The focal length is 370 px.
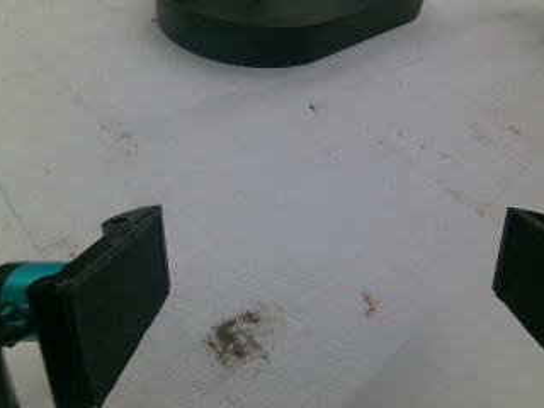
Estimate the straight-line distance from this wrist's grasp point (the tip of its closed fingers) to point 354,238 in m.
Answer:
0.07

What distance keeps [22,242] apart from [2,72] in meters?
0.14

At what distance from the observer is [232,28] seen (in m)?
0.25

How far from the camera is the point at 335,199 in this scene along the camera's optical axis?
192 millimetres

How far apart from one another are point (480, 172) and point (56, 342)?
23.2cm

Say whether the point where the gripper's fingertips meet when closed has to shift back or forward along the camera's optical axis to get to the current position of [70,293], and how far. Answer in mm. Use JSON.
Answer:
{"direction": "back", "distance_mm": 54}

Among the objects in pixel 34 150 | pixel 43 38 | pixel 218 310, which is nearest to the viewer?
pixel 218 310

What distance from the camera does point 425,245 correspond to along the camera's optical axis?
0.18 metres

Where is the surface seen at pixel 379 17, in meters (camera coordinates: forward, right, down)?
(0.314, 0.094, -0.162)

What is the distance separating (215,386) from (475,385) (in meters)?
0.10

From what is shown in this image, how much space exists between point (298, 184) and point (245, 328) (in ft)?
0.27

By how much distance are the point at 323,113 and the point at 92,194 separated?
0.15m

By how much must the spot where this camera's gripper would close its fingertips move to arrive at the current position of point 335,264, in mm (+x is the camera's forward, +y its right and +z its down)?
(53, 12, 20)

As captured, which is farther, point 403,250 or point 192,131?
point 192,131

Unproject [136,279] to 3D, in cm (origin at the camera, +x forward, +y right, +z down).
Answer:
(8.0, -2.8, 1.6)

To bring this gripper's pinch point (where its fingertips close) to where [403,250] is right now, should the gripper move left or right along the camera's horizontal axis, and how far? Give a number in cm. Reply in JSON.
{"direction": "right", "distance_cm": 4.7}

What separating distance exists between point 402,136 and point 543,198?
0.09 metres

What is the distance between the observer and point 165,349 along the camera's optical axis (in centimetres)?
13.5

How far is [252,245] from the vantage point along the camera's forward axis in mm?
167

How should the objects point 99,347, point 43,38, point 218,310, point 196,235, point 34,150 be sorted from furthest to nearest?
1. point 43,38
2. point 34,150
3. point 196,235
4. point 218,310
5. point 99,347

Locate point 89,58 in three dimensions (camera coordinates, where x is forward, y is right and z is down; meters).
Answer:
(0.254, -0.122, -0.098)

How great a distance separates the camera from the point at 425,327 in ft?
0.49

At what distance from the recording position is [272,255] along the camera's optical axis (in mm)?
165

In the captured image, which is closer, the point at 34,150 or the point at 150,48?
the point at 34,150

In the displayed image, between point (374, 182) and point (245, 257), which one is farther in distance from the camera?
point (374, 182)

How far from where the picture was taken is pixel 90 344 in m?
0.06

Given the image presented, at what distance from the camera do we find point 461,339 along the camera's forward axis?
0.15 meters
